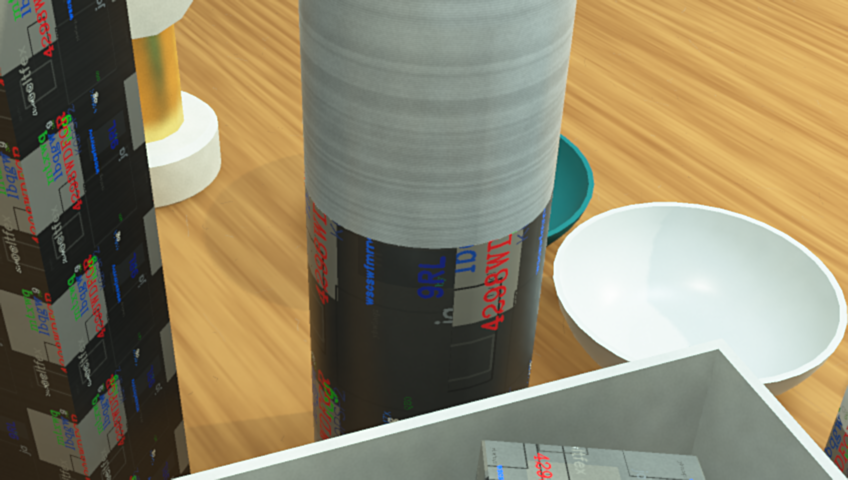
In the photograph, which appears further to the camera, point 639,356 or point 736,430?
point 639,356

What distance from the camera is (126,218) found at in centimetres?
37.4

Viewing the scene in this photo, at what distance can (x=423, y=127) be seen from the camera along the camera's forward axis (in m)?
0.329

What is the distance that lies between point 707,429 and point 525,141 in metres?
0.129

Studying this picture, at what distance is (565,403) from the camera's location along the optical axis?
1.184 feet

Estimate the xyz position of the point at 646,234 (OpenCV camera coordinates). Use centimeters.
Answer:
(11.7, -0.3, 58.0)

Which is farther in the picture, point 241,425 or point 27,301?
point 241,425

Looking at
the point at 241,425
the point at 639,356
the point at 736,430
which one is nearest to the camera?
the point at 736,430

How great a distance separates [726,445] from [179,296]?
0.303m

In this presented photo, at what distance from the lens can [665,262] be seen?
0.582 meters

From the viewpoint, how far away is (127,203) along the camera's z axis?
37.2 cm

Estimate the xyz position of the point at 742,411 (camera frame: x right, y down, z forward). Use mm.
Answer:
(106, 57, 368)

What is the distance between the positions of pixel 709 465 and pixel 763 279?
7.66 inches

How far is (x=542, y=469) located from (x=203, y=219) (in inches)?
14.12

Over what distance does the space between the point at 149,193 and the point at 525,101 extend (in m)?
0.138

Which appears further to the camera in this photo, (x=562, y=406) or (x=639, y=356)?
(x=639, y=356)

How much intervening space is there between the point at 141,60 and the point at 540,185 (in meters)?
0.310

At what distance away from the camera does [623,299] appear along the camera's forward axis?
1.874 feet

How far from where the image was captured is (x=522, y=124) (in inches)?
13.35

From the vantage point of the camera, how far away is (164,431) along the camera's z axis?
439mm

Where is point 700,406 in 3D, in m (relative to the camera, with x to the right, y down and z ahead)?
(0.098, 0.059, 0.390)

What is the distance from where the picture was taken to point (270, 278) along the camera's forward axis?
587 mm

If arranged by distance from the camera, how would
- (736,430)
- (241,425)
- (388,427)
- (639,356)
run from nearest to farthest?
1. (388,427)
2. (736,430)
3. (241,425)
4. (639,356)
